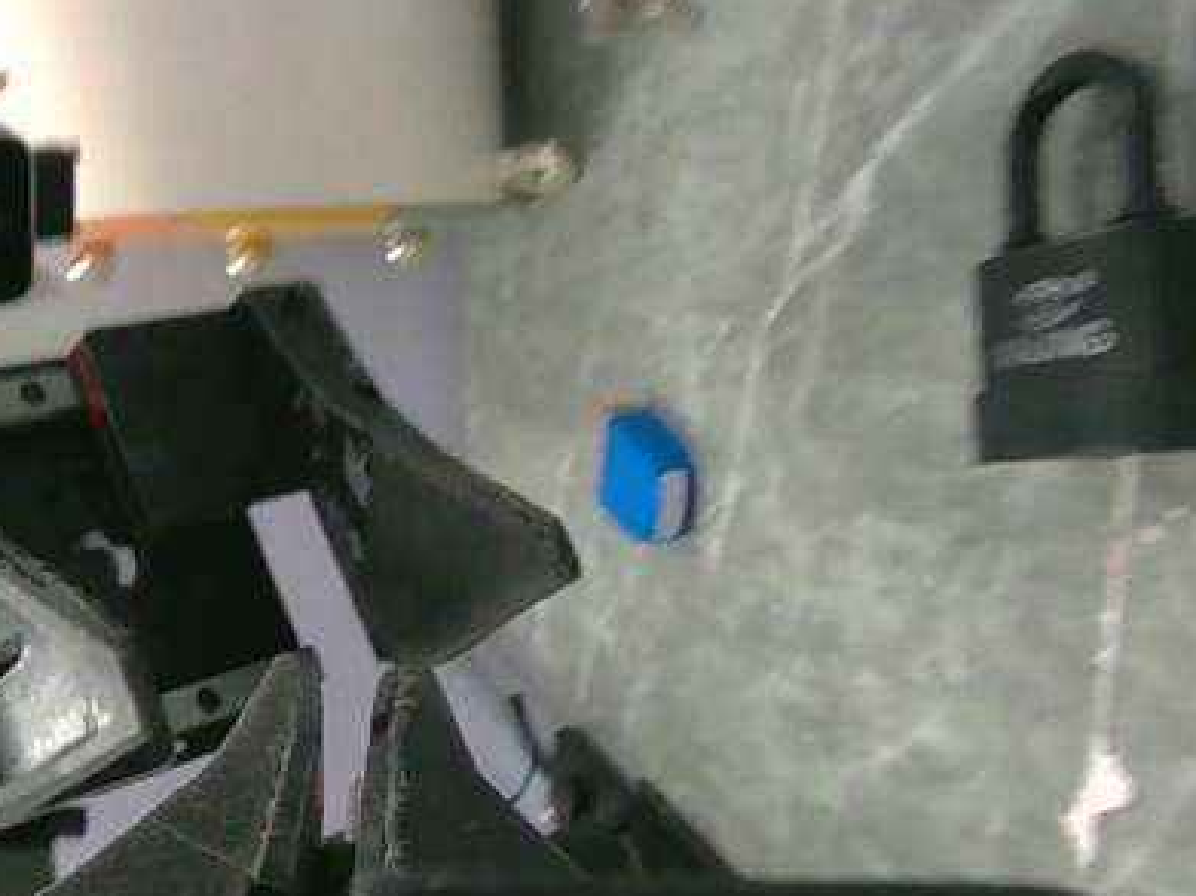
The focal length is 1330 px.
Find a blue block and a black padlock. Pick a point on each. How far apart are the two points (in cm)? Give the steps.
Blue block: at (643, 481), depth ≈ 51.4 cm
Black padlock: at (1105, 298), depth ≈ 27.1 cm
Difference across the image ≈ 6.3 cm
Depth difference = 51.4 − 27.1 = 24.3 cm
Straight-line distance = √(difference across the image² + depth difference²) = √(6.3² + 24.3²) = 25.1 cm
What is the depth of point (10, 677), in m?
0.223
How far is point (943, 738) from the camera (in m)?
0.382
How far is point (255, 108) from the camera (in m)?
0.513
